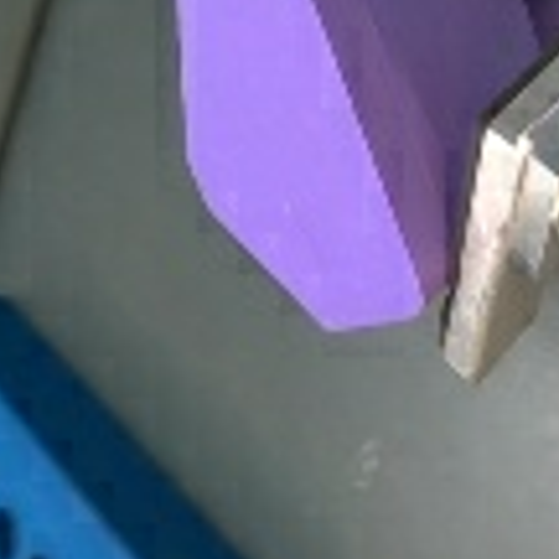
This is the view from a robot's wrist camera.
Operator: Say the depth of the surface at (x=137, y=173). (Unit: inches)
Robot: ~14.3 inches
Operator: What's the range from the camera to the surface at (x=126, y=302) in inches?
Robot: ~14.4 inches
Operator: Does the surface at (x=157, y=447) fall at a range of less than 9.7 inches from the camera? True or false?
Robot: False
Operator: How much distance lies between the surface at (x=137, y=173) and the surface at (x=421, y=230), point to point in inches?
Robot: ~9.8 inches
Operator: For this image, determine the depth of the surface at (x=421, y=230). (Unit: inches)
Robot: ~5.2 inches
Operator: Is the gap between the camera and the surface at (x=85, y=214) smaller than 7 inches? True or false?
Robot: False
